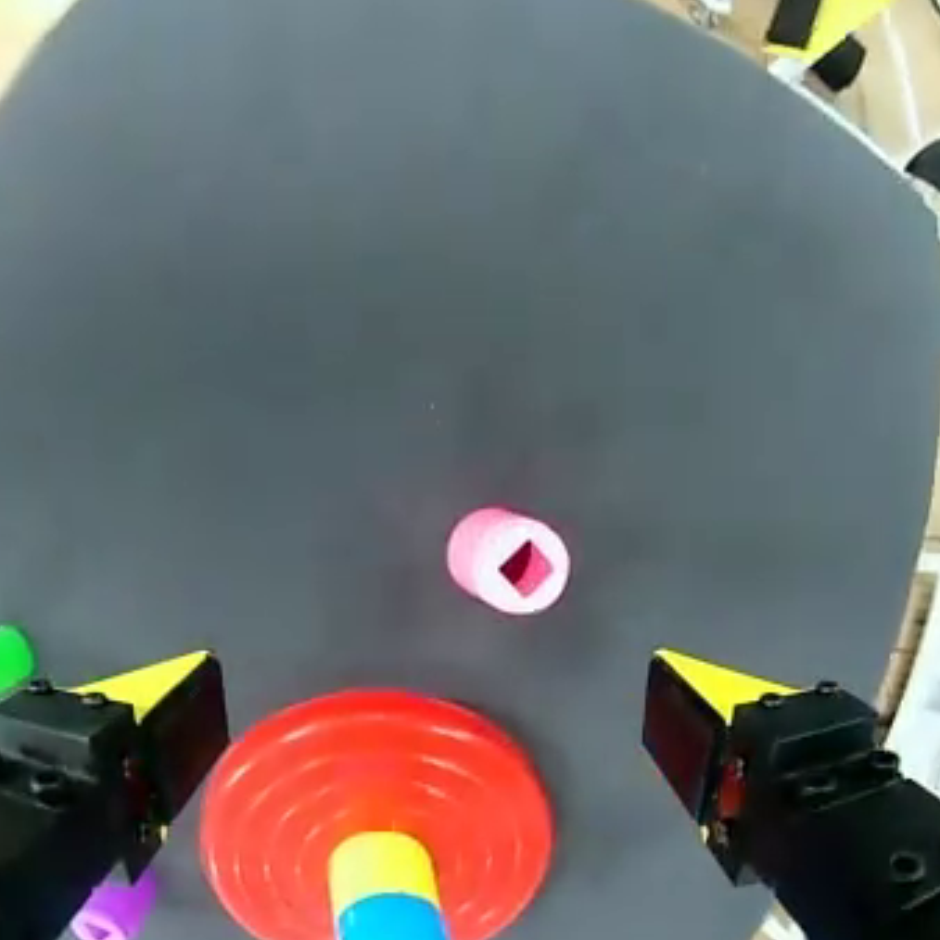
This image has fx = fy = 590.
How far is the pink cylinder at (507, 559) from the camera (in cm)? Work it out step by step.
True size: about 3.4 cm
Edges: (487, 601), (528, 519)
Size in the image = sqrt((528 - 487)^2 + (601 - 519)^2) = 92 px
Depth = focal length * true size / size in the image = 590 * 3.4 / 92 = 21.8 cm
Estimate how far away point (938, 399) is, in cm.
31.7
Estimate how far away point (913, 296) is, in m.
0.317
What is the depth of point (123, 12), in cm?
23.5
